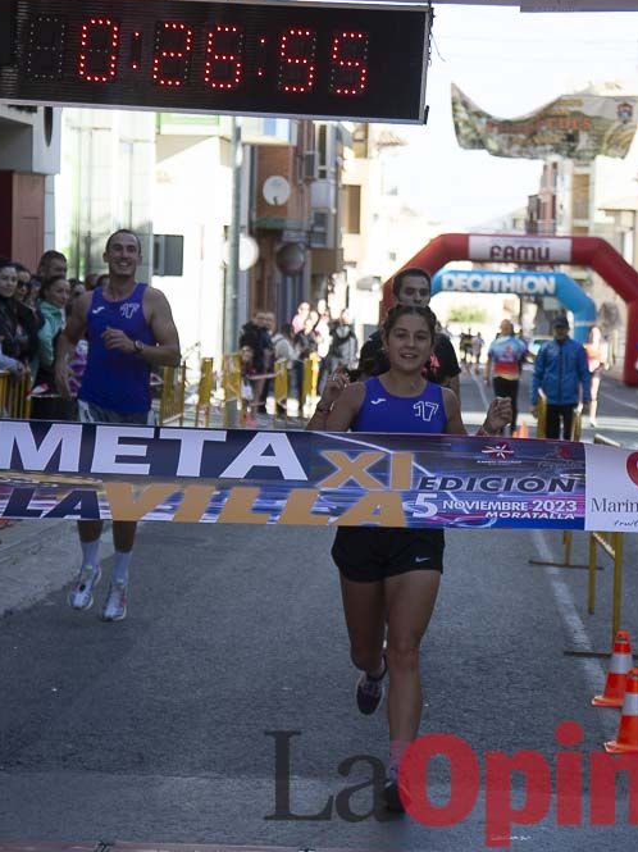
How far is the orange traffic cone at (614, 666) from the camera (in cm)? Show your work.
Edge pixels: (627, 631), (600, 707)
Actual size ≈ 37.2 cm
Apparent size = √((627 - 600)² + (707 - 631)²) = 81 px
Focal length ≈ 1780 px
Distance from the camera = focal length · actual size / apparent size = 1780 · 37.2 / 81 = 817.5 cm
